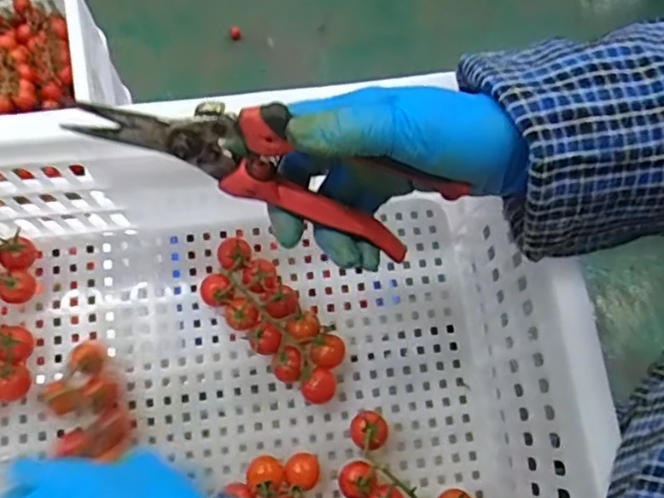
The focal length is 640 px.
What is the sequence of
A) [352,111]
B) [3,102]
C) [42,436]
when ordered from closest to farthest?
1. [352,111]
2. [42,436]
3. [3,102]

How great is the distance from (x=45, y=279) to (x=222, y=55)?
1.32m

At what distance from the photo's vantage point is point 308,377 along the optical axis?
45.1 cm

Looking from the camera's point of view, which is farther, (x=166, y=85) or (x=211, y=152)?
(x=166, y=85)

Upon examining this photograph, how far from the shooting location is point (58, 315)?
477 mm

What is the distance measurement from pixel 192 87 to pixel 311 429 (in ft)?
4.39

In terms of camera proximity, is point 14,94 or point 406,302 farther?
point 14,94

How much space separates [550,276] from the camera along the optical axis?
347 mm

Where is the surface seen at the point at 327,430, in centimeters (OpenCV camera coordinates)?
(-0.3, 13.2, 46.7)

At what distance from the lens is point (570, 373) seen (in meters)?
0.34

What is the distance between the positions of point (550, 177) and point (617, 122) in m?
0.04

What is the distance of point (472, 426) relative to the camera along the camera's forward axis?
0.47 metres

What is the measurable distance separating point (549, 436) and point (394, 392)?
0.14 metres

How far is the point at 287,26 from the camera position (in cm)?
170.1

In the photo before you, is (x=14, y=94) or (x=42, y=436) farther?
(x=14, y=94)

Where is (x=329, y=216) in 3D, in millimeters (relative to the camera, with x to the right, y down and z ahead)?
(-1, -17, 325)

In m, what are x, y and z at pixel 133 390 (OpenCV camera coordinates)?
(-0.144, 0.102, 0.467)

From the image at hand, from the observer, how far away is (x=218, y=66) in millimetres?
1683

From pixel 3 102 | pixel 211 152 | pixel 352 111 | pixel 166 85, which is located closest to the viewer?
pixel 352 111

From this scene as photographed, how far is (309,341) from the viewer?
0.45 meters

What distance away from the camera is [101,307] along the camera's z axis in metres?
0.48

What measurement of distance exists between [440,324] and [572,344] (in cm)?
15.9

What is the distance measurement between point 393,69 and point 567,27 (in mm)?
498
